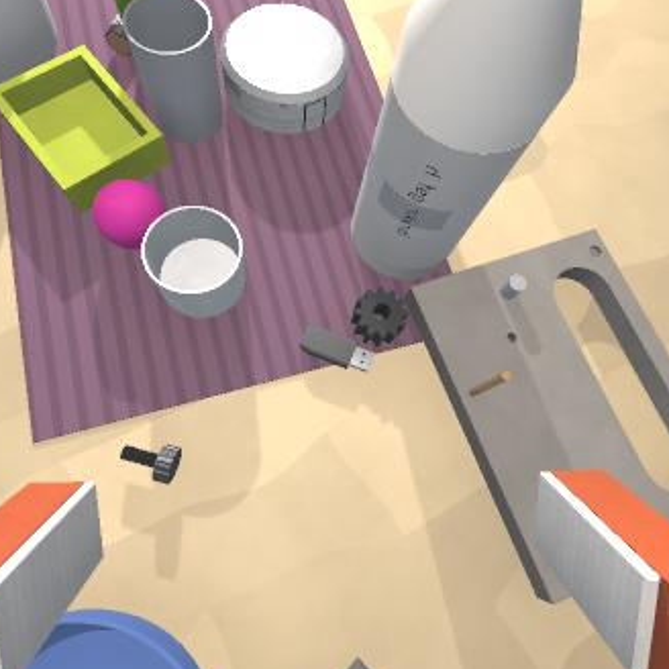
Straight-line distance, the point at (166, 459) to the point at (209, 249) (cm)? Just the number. 12.7
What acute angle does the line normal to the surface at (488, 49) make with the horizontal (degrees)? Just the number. 28
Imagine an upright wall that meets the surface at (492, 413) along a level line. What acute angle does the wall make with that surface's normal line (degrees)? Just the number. 0
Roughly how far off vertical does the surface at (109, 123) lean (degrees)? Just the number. 89
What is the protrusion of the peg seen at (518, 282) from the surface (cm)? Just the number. 1.3
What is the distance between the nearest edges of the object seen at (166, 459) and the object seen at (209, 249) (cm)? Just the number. 7.5
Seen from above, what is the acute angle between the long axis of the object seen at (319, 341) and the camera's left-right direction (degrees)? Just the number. 20
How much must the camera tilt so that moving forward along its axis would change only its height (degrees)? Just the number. 19
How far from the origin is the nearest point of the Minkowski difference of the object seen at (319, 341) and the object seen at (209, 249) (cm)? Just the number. 4.6
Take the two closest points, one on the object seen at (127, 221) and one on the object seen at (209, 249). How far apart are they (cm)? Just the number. 0.5
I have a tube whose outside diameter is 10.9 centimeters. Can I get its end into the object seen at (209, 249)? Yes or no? no
